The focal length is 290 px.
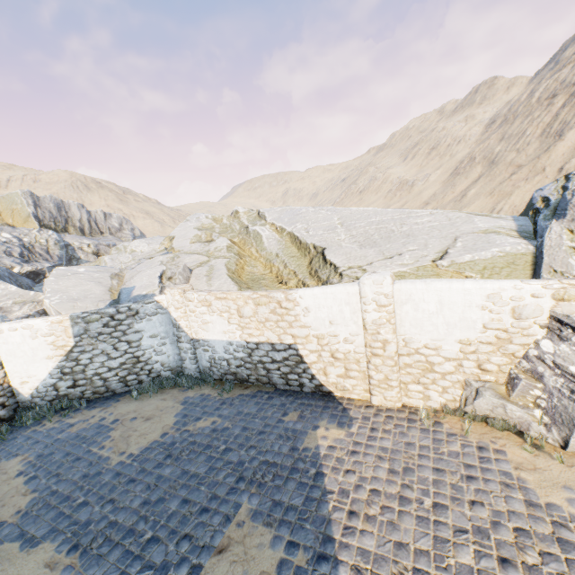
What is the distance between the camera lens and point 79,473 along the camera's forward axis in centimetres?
645

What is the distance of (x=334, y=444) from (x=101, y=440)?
6016 mm

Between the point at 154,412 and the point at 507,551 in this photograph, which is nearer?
the point at 507,551

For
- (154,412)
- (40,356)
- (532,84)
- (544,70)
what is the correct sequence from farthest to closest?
(544,70) → (532,84) → (40,356) → (154,412)

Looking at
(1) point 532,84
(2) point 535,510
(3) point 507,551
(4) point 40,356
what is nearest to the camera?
(3) point 507,551

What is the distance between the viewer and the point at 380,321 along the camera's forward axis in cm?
657

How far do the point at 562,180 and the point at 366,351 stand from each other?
361 inches

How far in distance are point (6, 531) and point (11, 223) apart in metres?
28.7

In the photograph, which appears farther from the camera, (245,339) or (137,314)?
(137,314)

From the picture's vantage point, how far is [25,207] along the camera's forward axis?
24109 mm

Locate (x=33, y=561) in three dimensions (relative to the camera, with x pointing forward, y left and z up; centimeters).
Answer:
(469, 414, -446)

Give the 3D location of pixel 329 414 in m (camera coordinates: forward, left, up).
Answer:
(7.08, -1.03, -3.13)

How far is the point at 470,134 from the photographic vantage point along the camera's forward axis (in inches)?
2451

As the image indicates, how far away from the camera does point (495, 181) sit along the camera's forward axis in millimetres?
38938

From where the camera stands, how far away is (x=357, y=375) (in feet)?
24.1

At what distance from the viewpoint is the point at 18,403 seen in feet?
30.3

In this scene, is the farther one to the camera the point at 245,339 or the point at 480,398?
the point at 245,339

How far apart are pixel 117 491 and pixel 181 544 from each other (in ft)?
6.90

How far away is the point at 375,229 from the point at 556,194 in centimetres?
546

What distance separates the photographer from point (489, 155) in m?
46.1

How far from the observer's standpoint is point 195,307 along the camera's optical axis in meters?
9.22

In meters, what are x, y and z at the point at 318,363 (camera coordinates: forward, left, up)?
(7.78, -0.84, -2.05)

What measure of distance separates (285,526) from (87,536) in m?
3.45
